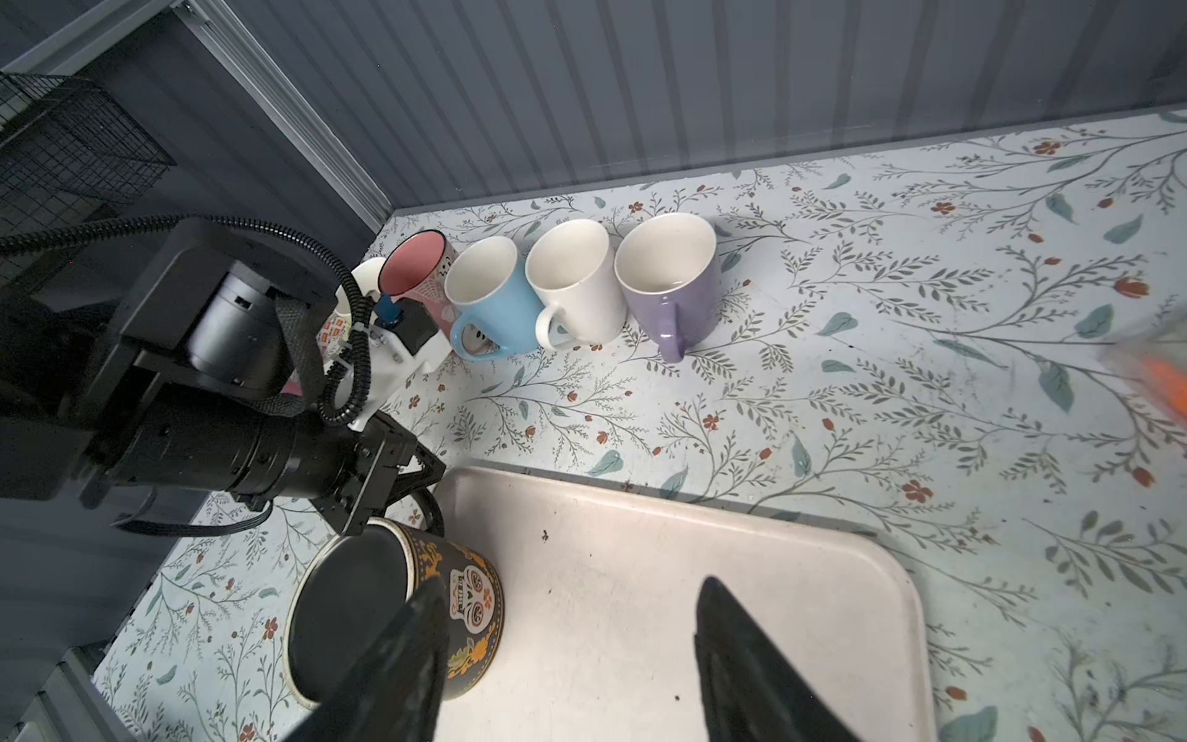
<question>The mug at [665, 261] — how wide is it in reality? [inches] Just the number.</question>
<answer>3.1</answer>
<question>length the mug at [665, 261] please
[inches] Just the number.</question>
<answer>4.5</answer>
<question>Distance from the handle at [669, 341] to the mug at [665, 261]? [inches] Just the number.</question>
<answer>4.2</answer>
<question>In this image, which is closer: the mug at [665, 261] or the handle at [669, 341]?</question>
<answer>handle</answer>
